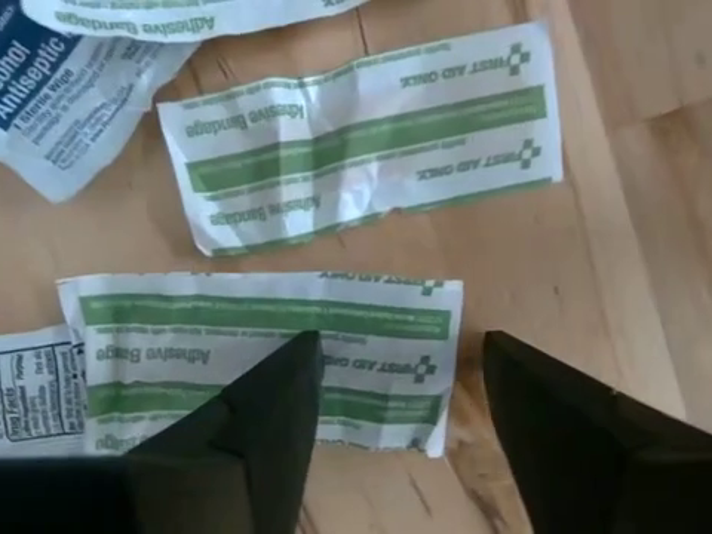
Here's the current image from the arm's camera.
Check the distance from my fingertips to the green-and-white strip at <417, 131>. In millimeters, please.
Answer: 48 mm
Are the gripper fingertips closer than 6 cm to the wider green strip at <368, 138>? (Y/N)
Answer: Y
